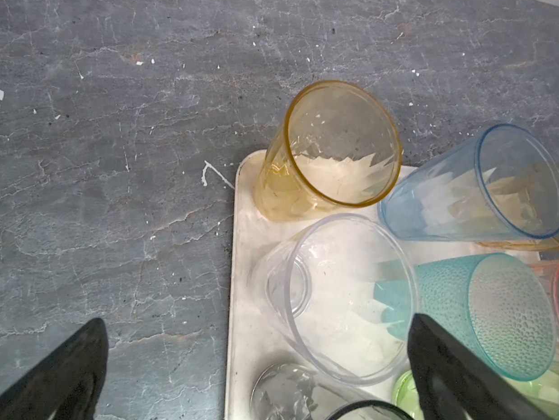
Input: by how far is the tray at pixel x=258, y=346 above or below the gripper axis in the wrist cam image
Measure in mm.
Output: down 173 millimetres
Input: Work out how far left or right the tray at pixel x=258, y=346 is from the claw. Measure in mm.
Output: right 1 millimetre
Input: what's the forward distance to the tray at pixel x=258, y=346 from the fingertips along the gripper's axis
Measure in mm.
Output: 116 millimetres
